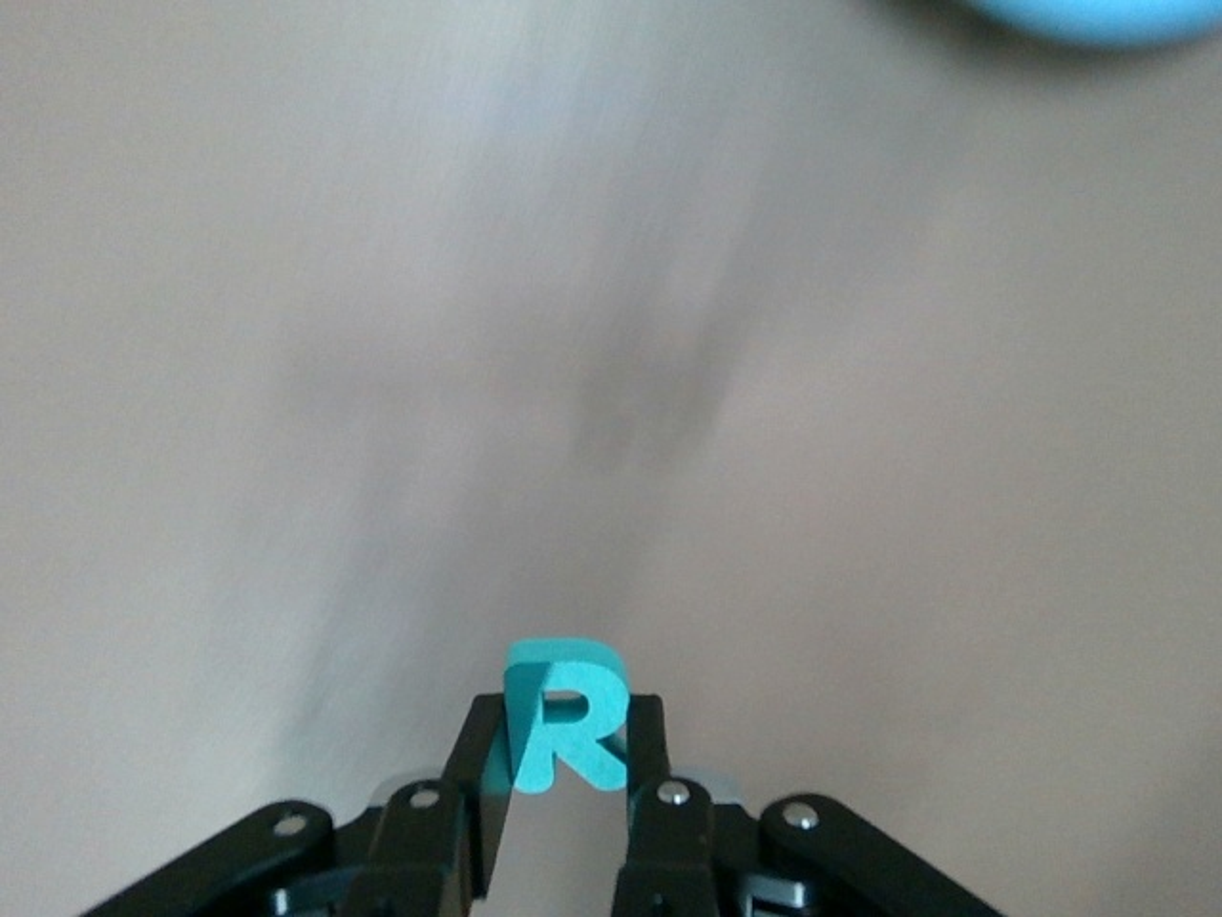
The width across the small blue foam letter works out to 23 mm.
